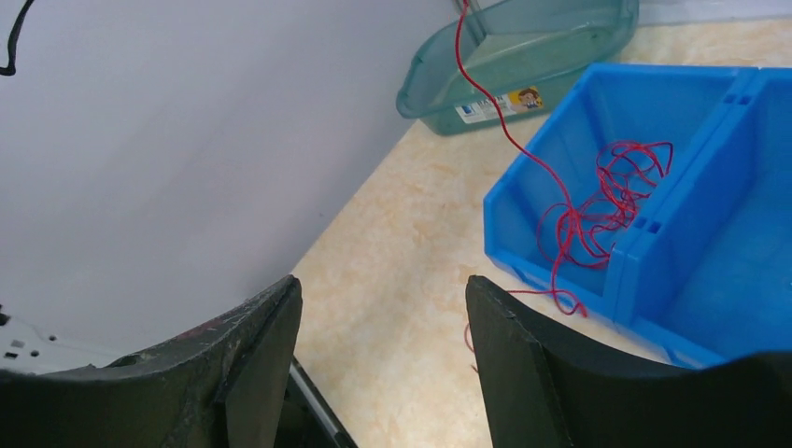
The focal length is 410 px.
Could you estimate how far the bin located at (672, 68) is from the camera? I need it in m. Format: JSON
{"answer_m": 0.382}
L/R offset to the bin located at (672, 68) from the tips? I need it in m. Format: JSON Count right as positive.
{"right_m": 0.269}
